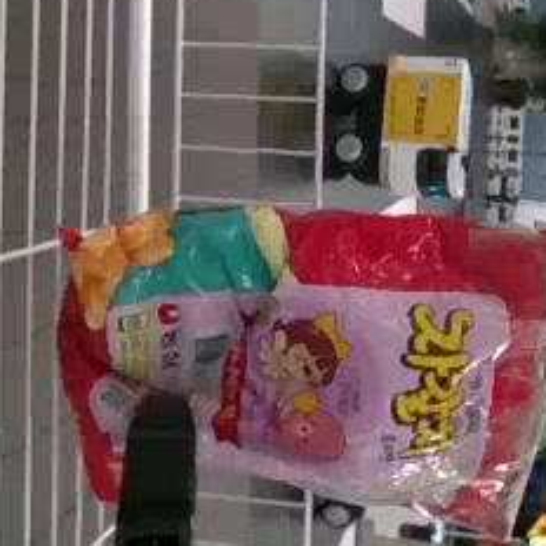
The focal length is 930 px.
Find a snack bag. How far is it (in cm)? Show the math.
Pixel: (349, 358)
Endpoints: (303, 487), (328, 210)
Size in pixels = sqrt((328 - 303)**2 + (487 - 210)**2) = 278 px
True size ~ 11.3 cm
Distance = focal length * true size / size in pixels = 930 * 11.3 / 278 = 37.8 cm
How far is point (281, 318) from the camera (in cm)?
36.7
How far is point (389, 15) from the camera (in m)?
6.307
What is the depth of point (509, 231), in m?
0.364
